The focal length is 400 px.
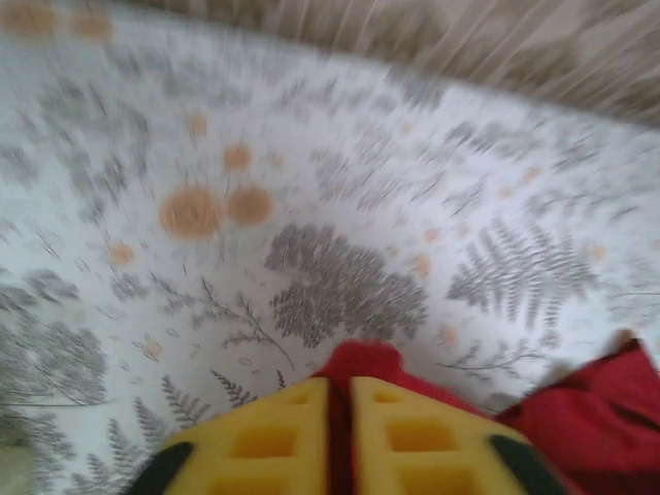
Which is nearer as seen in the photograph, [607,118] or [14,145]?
[14,145]

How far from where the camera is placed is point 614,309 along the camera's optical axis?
364 mm

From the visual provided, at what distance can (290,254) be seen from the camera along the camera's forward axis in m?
0.295

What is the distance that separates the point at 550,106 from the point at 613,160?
0.282ft

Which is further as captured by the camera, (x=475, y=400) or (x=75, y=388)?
(x=475, y=400)

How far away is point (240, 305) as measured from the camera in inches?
10.92

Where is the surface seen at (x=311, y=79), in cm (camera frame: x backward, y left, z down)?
(-33.2, 1.8, -13.9)

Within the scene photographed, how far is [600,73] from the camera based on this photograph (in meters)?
0.387

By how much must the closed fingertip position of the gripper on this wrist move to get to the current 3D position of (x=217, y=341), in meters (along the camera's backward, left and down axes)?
(-0.174, 0.080, 0.028)

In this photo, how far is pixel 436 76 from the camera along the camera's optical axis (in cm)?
36.9

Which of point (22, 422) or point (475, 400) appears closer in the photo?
point (22, 422)

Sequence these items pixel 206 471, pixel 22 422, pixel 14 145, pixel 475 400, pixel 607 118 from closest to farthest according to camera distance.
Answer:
1. pixel 206 471
2. pixel 22 422
3. pixel 14 145
4. pixel 475 400
5. pixel 607 118

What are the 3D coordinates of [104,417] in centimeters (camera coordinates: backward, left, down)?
(-24.2, 13.9, 10.3)

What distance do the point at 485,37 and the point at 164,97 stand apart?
0.272 metres

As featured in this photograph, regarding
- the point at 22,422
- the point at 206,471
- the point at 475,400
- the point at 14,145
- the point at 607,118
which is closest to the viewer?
the point at 206,471

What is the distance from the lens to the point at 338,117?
33.1 centimetres

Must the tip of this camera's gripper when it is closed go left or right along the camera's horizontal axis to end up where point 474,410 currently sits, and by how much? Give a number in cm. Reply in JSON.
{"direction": "right", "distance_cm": 2.4}

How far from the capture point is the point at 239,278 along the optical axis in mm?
281

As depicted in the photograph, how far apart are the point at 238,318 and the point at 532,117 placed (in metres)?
0.334

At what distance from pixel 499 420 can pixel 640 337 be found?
0.394m

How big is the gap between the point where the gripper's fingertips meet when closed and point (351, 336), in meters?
0.202

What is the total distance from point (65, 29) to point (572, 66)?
43.1 cm

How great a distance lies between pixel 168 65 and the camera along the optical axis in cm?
30.1

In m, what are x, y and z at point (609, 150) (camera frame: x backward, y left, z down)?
(-0.408, -0.284, -0.101)

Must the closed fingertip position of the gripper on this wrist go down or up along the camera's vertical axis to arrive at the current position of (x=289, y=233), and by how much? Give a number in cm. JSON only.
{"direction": "up", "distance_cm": 4.5}

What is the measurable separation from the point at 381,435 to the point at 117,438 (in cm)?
23.4

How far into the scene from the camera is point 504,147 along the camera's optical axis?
371 millimetres
